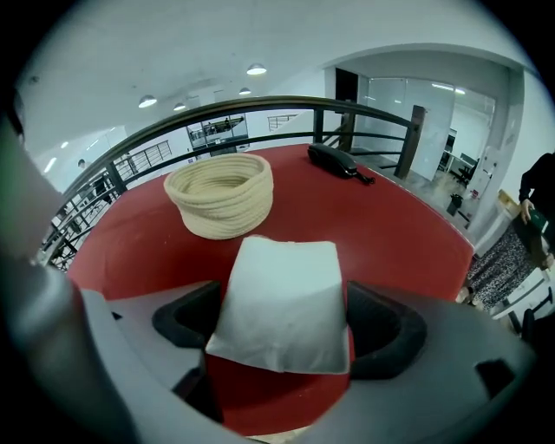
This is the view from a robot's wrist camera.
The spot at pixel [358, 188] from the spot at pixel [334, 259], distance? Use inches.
approx 10.9 inches
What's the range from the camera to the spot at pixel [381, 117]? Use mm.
Roughly 812 millimeters.
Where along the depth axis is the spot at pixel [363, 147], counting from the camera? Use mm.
Estimated at 3755 millimeters.
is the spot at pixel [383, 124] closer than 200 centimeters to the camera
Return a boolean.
false
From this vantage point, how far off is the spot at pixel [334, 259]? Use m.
It's roughly 0.094 meters from the lens.
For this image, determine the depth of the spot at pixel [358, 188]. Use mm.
It's about 294 millimeters away.
